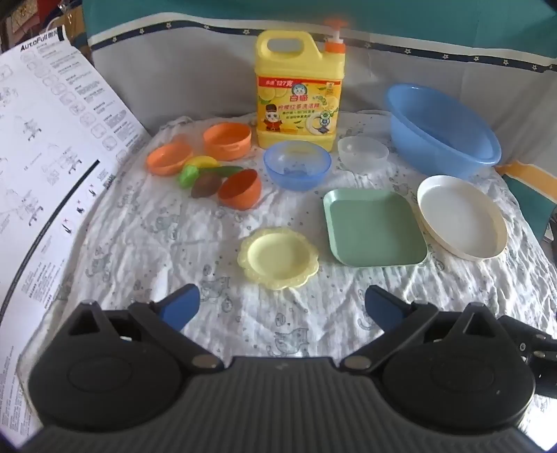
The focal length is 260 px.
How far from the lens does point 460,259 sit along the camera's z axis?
315 millimetres

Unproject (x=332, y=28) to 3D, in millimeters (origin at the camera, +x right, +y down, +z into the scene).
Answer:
(83, -313, 324)

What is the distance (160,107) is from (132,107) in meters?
0.092

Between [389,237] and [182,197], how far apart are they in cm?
32.2

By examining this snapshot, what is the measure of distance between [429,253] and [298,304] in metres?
0.202

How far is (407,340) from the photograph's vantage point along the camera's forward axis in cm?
6.9

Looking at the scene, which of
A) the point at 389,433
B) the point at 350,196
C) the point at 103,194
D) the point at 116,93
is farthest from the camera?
the point at 116,93

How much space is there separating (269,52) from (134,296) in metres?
0.417

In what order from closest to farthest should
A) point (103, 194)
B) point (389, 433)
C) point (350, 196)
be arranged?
point (389, 433) → point (350, 196) → point (103, 194)

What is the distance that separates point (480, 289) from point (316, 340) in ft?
0.809

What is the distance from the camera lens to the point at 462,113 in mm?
458

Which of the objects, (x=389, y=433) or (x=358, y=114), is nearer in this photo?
(x=389, y=433)

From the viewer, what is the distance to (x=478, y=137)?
432 millimetres

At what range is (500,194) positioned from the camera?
1.336ft

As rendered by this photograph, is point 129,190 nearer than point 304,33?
No

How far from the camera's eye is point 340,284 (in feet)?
0.971

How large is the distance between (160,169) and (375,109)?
0.482m

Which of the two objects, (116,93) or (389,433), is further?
(116,93)

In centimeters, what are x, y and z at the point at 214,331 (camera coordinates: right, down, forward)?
(-7.2, 11.7, 25.5)

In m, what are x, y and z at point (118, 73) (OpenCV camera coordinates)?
(-0.426, -0.393, 0.496)

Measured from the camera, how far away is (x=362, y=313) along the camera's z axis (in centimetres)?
27.0

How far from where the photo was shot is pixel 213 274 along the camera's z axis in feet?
0.996

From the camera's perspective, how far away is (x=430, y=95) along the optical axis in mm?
483
